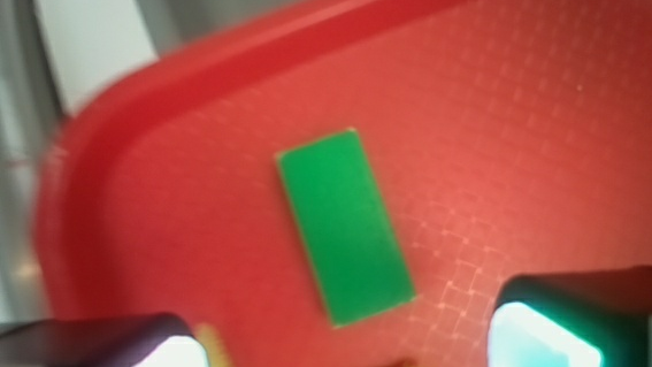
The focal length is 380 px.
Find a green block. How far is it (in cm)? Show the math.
Location: (359, 266)
Edges: (315, 142), (375, 313)
Size in the image = √((375 − 315)² + (313 − 142)²) = 181 px
Actual size ≈ 5.9 cm
Distance from the camera = focal length × actual size / size in the image = 380 × 5.9 / 181 = 12.4 cm
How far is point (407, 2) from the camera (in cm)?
14.1
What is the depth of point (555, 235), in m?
0.139
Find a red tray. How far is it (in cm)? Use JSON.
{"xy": [530, 78], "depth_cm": 14.7}
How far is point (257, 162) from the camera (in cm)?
14.1
